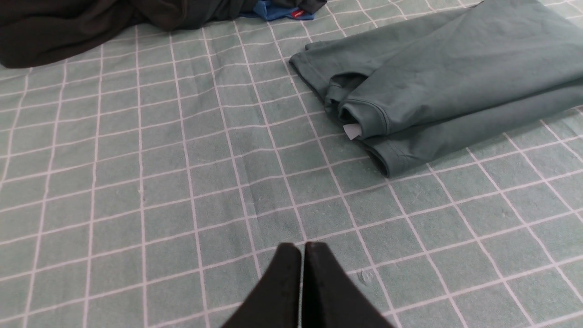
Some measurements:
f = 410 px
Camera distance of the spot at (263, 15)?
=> Around 60.2cm
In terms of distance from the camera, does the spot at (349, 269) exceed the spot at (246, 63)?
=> No
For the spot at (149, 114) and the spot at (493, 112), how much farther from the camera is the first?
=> Around 6.9cm
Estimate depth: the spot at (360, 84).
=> Around 46.3cm
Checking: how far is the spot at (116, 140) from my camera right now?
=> Around 46.2cm
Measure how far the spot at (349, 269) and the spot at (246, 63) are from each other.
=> Around 31.8cm
